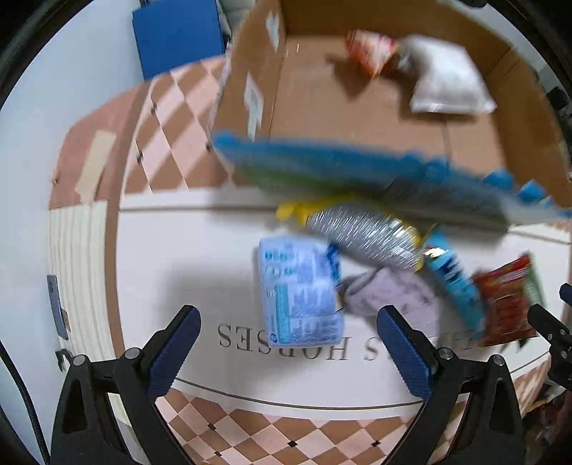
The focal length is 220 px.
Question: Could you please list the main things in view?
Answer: Gripper fingers, open box, packets, white mat, diamond-patterned cloth

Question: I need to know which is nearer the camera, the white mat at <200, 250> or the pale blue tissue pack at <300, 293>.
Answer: the pale blue tissue pack

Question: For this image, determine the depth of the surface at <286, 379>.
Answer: 20 cm

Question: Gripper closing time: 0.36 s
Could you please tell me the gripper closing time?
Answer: 0.36 s

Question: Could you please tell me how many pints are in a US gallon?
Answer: 8 pints

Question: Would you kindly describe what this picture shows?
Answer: Two black gripper fingers reach over a white mat with several small packets on it, beside an open box holding a few more items, on a brown and white diamond-patterned surface.

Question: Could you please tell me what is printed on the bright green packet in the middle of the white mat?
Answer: The packet there is pale blue, not green.

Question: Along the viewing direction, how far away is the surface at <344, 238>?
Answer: 17 cm

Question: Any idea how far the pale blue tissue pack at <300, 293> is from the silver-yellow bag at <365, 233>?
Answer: 7 cm

